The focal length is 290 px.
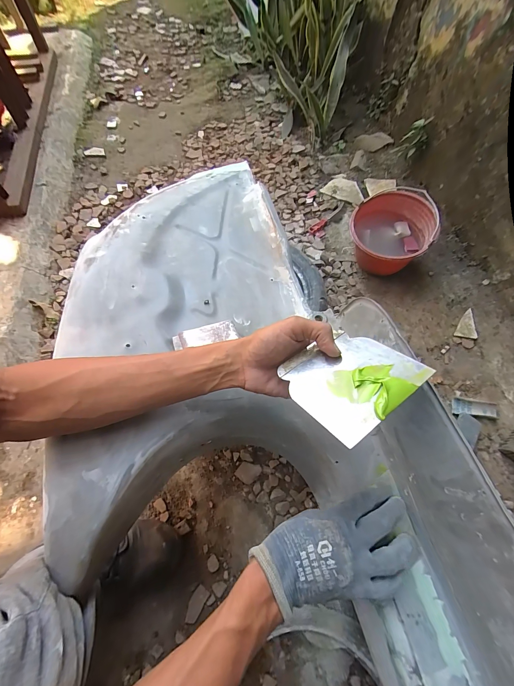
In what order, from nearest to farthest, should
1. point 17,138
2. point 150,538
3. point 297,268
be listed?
point 150,538 < point 297,268 < point 17,138

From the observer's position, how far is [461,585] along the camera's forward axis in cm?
29.6

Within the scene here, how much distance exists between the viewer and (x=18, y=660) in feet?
0.66

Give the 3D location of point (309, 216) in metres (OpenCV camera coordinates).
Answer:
(0.199, -0.480, 1.092)

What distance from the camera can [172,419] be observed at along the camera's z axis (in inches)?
14.79

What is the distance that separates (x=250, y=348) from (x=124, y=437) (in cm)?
19.8

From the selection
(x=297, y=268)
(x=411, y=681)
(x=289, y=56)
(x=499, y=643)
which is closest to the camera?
(x=499, y=643)

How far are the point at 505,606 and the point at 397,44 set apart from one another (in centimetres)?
158.3

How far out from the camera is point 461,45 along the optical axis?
2.708ft

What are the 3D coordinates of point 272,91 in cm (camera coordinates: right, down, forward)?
(7.7, -124.8, 142.6)

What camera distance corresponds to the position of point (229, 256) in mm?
544

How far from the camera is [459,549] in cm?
28.9

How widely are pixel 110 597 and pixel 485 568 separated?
64.7 centimetres

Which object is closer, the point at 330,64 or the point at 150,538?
the point at 150,538

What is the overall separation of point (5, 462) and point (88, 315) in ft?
1.70

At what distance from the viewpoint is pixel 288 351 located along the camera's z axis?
0.33 meters

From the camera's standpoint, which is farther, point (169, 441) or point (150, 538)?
point (150, 538)

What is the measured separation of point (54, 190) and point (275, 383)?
1.19m

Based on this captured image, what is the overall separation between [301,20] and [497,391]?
5.265 feet

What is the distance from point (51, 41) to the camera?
1513 millimetres

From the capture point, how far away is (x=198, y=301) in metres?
0.47

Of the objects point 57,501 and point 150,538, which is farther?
point 150,538

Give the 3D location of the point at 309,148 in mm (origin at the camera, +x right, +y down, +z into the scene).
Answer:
(231, -846, 1251)
